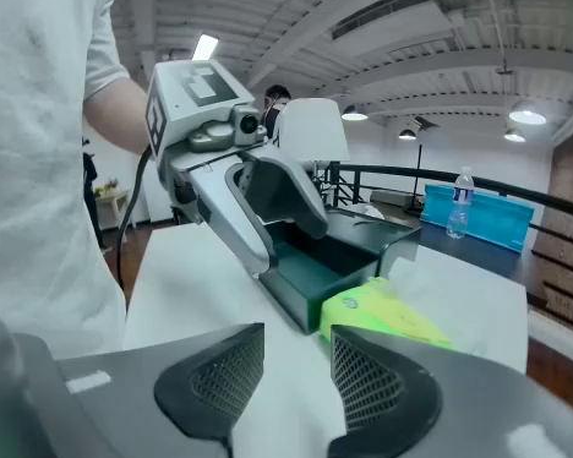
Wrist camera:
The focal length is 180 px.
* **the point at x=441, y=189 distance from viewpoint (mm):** 575
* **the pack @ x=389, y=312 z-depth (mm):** 157
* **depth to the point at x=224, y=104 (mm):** 135
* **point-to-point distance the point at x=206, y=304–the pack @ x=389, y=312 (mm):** 227
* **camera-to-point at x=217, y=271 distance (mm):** 314
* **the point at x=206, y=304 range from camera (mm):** 233
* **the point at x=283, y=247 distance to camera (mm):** 397
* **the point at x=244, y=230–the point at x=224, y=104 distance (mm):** 111
